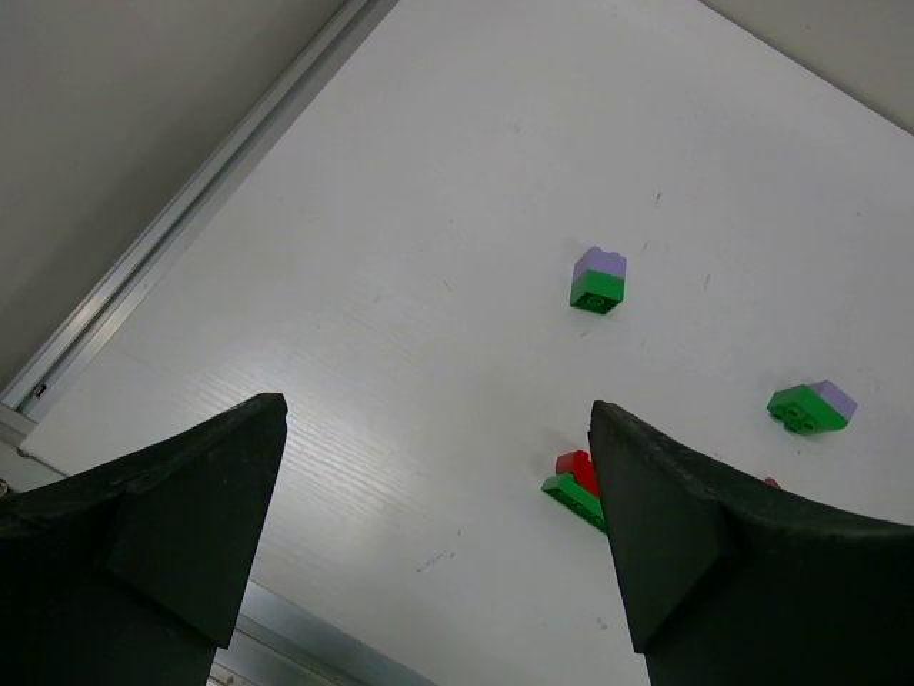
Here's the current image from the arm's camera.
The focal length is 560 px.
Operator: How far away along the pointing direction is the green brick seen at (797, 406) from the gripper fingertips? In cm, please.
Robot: About 16.4 cm
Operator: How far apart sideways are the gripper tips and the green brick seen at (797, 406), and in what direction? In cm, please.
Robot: 27.3 cm to the right
